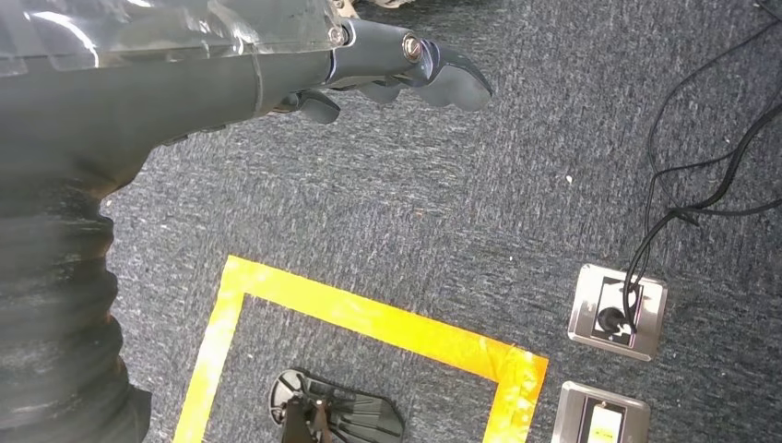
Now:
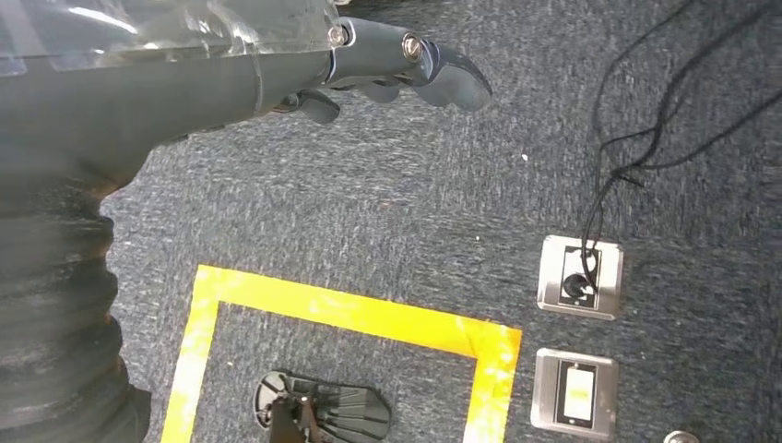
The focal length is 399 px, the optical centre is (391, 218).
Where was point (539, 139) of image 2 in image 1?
[586, 161]
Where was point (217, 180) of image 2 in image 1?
[253, 173]
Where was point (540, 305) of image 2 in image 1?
[571, 335]
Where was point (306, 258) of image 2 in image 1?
[334, 260]
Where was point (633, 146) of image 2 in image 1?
[691, 177]
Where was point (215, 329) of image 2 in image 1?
[238, 320]
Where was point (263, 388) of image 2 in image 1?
[280, 384]
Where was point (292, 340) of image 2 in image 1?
[313, 340]
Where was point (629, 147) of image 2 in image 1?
[685, 178]
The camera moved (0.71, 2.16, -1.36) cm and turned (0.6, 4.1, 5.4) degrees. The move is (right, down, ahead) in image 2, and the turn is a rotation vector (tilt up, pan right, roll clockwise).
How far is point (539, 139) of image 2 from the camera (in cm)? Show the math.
Match in image 1: (586, 161)
Lens distortion: small
Without the rotation = (586, 161) rotated by (-0.6, -4.1, -5.4) degrees = (546, 151)
Shift in y = 151 - 139 = 12 px
Pixels from centre = 151 - 218 = -67 px
Depth = (focal length · move down - pixels from centre · move ahead) / shift = (399 · 2.16 - (-67) · (-1.36)) / 12 = (861.84 - 91.12) / 12 = 770.72 / 12 = 64.2 cm
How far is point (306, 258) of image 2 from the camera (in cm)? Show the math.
Match in image 1: (334, 260)
Lens distortion: small
Without the rotation = (334, 260) rotated by (-0.6, -4.1, -5.4) degrees = (309, 271)
Shift in y = 271 - 258 = 13 px
Pixels from centre = 271 - 218 = 53 px
Depth = (focal length · move down - pixels from centre · move ahead) / shift = (399 · 2.16 - 53 · (-1.36)) / 13 = (861.84 - (-72.08)) / 13 = 933.92 / 13 = 71.8 cm
